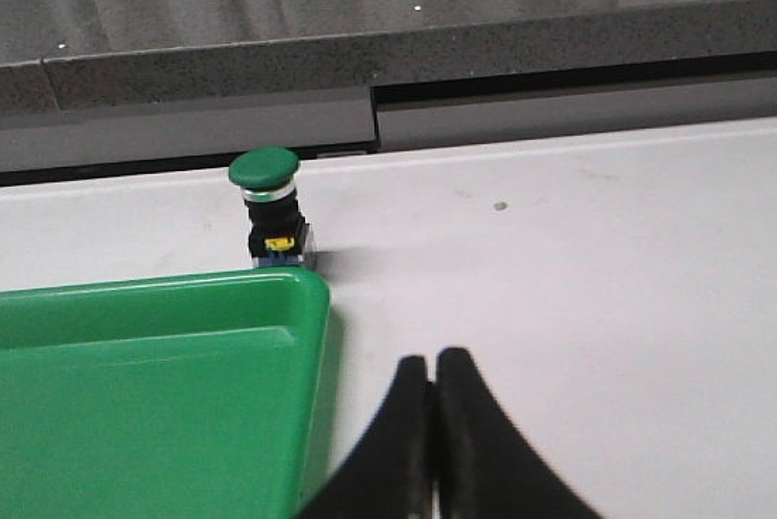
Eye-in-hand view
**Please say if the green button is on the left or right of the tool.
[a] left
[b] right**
[a] left

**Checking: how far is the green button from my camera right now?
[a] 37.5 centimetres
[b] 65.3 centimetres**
[a] 37.5 centimetres

